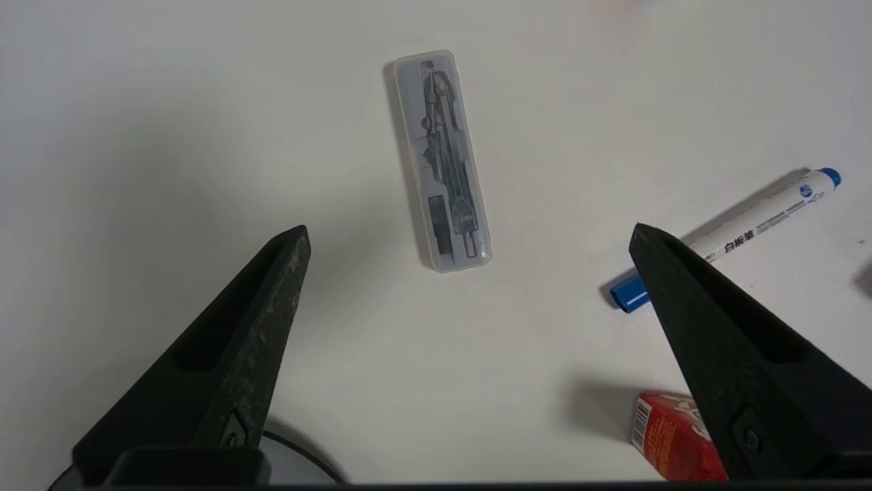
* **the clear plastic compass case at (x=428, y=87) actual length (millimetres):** 132
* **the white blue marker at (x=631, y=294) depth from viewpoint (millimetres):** 259
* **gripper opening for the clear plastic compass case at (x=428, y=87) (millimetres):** 36
